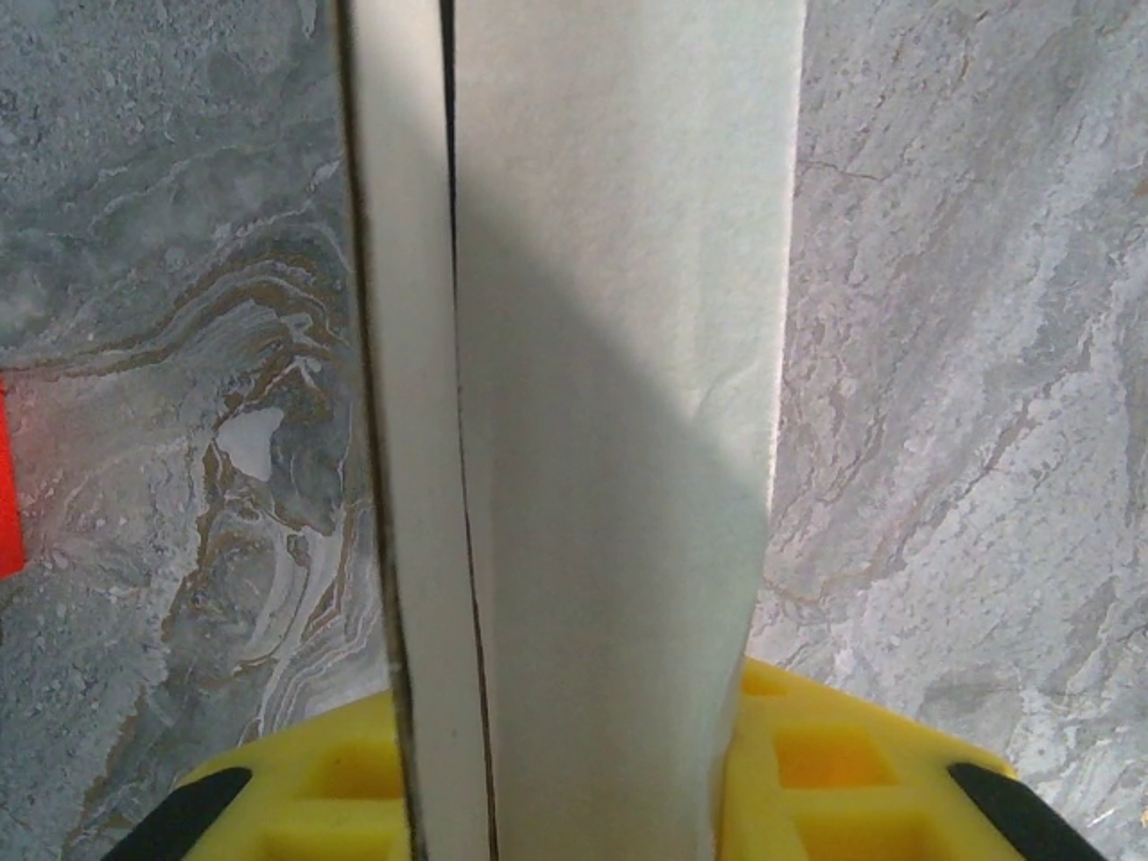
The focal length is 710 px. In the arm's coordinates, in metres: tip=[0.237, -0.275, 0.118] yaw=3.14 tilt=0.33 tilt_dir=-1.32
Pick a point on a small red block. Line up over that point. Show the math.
Small red block: pixel (9, 515)
Going straight down, the gripper lands at: (592, 696)
Offset right in the picture: about -0.178 m
Offset up in the picture: about -0.002 m
Picture right, in the arm's axes = (cos(yaw), sin(yaw)) = (cos(3.14), sin(3.14)) = (-1.000, 0.002)
Picture up, in the arm's axes = (-sin(yaw), cos(yaw)) = (-0.002, -1.000)
Move = offset right * picture right + offset up * picture up = -0.178 * (-1.000, 0.002) + (-0.002) * (-0.002, -1.000) = (0.178, 0.002) m
New position = tip + move = (0.237, -0.275) + (0.178, 0.002) = (0.415, -0.273) m
Length of the move = sqrt(0.178^2 + 0.002^2) = 0.178 m
Lined up before moving (within 0.02 m)? 0.178 >= 0.02, so no
